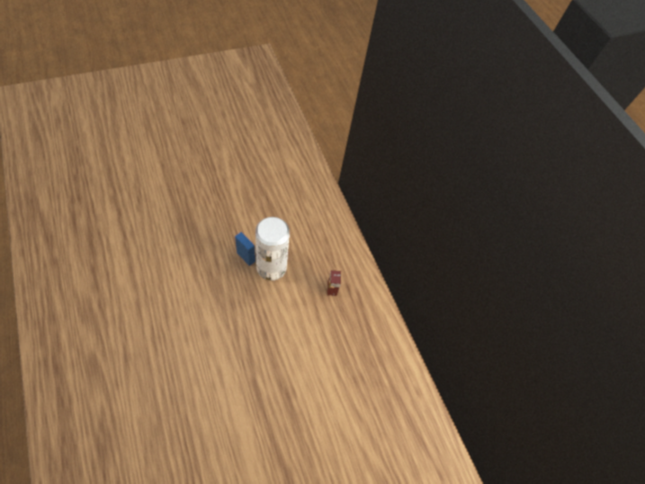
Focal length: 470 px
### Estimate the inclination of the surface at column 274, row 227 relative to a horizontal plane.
0°

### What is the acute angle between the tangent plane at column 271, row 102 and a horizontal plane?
0°

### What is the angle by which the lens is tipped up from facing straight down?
30°

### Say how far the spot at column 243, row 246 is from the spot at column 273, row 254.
8 cm

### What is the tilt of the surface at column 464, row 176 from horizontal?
90°

